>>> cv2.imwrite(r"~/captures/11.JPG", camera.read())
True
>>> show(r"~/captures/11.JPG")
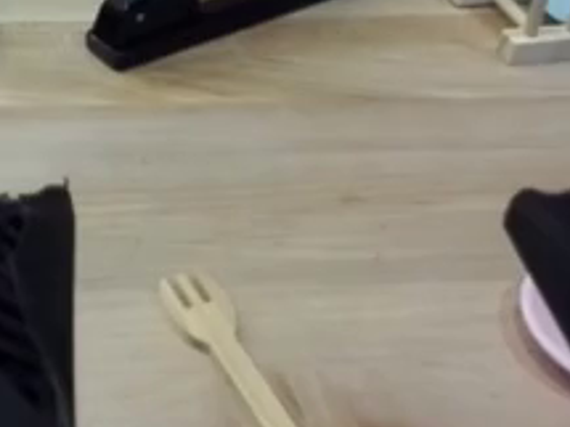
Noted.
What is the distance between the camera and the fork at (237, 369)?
Around 380 millimetres.

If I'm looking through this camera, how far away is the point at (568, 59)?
Around 587 millimetres.

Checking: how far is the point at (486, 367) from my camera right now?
Around 402 millimetres.

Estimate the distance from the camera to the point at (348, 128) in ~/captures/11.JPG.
Around 514 millimetres.

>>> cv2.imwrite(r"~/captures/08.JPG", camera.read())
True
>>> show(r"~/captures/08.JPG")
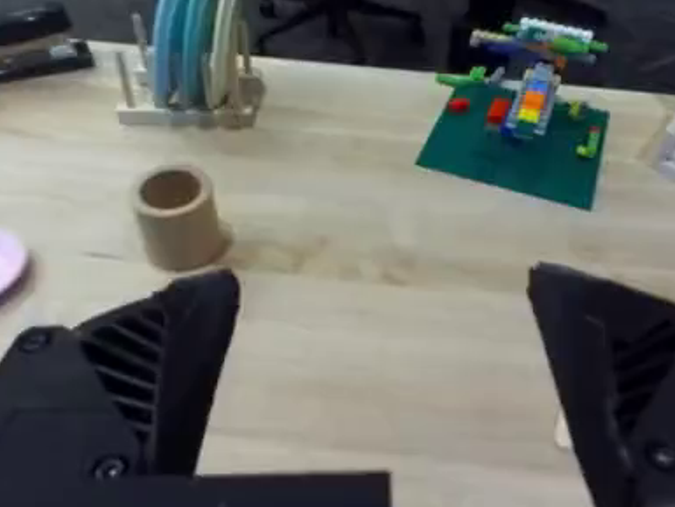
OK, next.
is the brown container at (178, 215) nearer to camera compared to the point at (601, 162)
Yes.

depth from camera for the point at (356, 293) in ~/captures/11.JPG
Around 423 millimetres.

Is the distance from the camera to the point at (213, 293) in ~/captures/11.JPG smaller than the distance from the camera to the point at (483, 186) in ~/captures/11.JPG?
Yes.

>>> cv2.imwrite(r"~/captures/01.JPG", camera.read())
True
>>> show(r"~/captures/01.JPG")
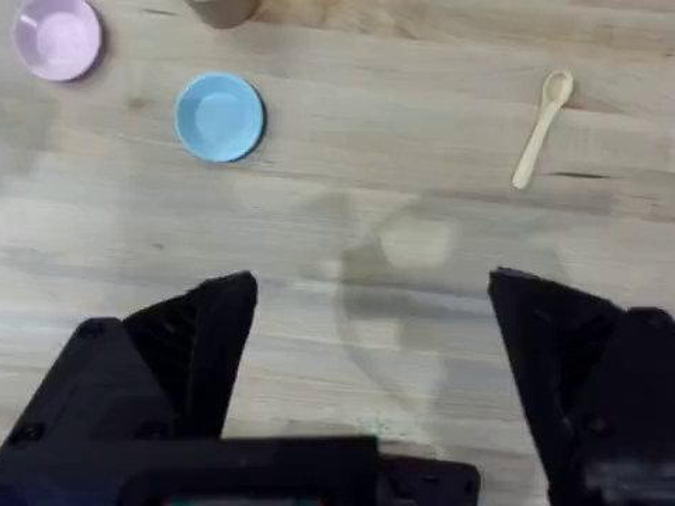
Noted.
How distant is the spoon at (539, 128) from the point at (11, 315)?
Around 514 millimetres.

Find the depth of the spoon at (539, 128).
Around 447 millimetres.

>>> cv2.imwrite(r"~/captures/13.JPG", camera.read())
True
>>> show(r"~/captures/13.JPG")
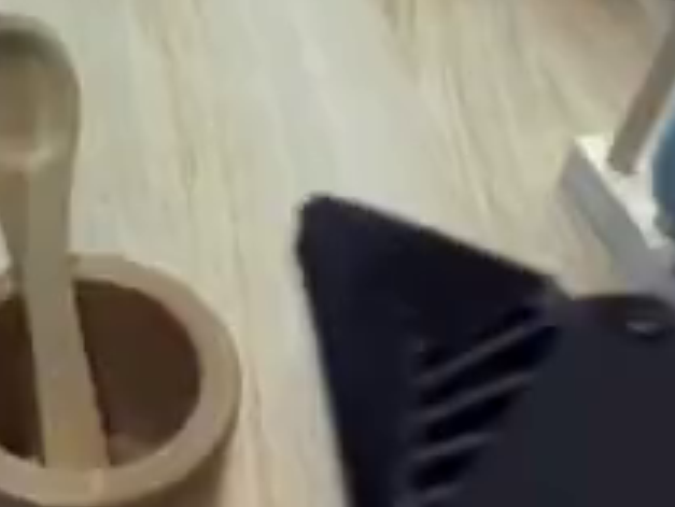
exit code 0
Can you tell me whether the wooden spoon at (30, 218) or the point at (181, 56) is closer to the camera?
The wooden spoon at (30, 218).

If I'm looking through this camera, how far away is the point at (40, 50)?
Around 217 millimetres.

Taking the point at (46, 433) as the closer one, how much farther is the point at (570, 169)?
Around 135 millimetres.

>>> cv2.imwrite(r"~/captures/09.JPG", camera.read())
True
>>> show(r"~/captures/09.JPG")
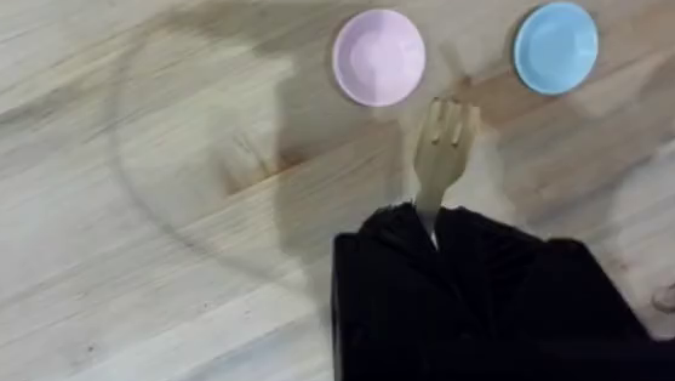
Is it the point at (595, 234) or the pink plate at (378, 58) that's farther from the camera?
The point at (595, 234).

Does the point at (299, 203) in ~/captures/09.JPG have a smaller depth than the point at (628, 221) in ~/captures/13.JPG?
No.

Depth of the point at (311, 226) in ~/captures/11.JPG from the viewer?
Around 452 millimetres.

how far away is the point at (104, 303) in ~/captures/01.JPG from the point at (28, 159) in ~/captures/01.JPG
Around 149 millimetres.

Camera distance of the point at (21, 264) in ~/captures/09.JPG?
Around 371 millimetres.

